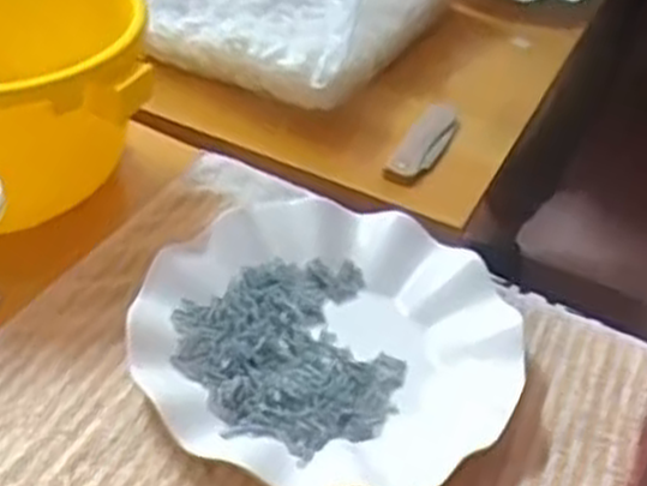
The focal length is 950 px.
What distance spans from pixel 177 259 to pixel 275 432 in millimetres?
113

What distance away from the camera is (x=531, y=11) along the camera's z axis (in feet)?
2.634

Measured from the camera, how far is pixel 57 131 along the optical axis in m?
0.477

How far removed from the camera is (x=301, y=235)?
0.522 meters

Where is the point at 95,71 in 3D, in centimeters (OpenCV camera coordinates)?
(-11.1, -8.4, 47.0)

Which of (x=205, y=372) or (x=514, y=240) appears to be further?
(x=514, y=240)

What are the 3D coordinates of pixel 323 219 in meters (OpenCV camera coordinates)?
(0.000, -0.013, 0.533)

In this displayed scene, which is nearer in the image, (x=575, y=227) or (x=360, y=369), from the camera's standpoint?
(x=360, y=369)

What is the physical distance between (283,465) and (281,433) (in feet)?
0.053

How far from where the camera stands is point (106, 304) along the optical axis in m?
0.486

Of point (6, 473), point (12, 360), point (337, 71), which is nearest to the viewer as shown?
point (6, 473)

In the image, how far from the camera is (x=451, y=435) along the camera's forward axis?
43.5cm

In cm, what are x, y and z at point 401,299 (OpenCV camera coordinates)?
(4.1, 2.9, 50.3)

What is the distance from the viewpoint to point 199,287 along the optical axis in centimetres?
48.5

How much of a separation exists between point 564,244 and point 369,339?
0.995 m

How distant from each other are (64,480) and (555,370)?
238 mm

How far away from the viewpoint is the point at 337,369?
18.09 inches

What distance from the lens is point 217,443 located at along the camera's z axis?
411mm

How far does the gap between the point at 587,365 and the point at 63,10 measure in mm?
364

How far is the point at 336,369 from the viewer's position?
46.0 centimetres

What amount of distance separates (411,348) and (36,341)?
0.177 m

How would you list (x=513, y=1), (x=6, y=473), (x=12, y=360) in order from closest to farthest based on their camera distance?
(x=6, y=473), (x=12, y=360), (x=513, y=1)

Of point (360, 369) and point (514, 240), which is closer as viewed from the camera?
point (360, 369)
